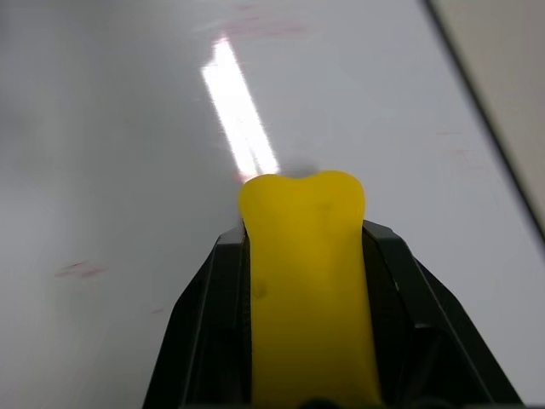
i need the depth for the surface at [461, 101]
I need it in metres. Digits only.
0.129
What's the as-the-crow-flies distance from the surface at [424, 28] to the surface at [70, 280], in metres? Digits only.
0.159
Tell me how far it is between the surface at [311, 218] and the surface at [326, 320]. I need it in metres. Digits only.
0.025
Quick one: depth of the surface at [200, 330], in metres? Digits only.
0.060
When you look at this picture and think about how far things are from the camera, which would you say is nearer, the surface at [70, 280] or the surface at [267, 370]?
surface at [267, 370]
